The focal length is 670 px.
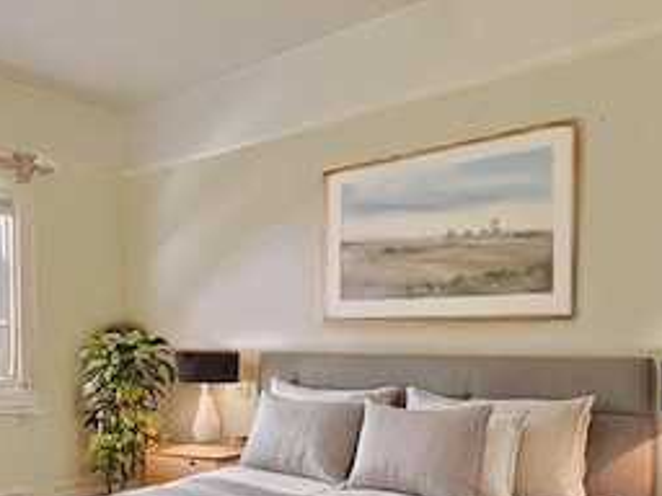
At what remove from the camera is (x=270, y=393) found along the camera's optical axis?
11.8 feet

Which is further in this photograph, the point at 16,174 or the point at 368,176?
the point at 16,174

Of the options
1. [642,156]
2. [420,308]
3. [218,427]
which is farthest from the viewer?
[218,427]

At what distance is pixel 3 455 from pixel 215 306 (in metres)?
1.66

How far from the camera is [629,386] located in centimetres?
268

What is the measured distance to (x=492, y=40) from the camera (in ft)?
11.0

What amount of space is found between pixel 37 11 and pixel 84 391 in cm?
235

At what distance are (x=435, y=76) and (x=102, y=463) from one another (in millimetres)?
3052

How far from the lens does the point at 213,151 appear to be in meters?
4.48

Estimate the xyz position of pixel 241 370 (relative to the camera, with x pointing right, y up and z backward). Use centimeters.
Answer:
(-56, -79, -413)

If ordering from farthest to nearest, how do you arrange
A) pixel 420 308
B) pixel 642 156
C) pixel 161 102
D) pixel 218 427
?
pixel 161 102, pixel 218 427, pixel 420 308, pixel 642 156

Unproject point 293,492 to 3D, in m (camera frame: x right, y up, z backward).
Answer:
(-0.16, -1.03, -2.66)

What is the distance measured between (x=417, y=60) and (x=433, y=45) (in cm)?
10

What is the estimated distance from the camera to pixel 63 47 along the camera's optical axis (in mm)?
4043

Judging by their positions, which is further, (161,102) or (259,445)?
(161,102)

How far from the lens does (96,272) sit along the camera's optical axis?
4823mm

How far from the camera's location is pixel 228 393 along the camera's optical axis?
13.9 ft

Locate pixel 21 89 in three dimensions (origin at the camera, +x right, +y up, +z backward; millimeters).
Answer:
(-1996, 976, -4537)

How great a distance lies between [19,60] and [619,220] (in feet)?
11.4

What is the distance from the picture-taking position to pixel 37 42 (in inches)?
156

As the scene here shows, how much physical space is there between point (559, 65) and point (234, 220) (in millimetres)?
2098

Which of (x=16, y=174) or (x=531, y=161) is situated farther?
(x=16, y=174)

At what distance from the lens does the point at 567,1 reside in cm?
313
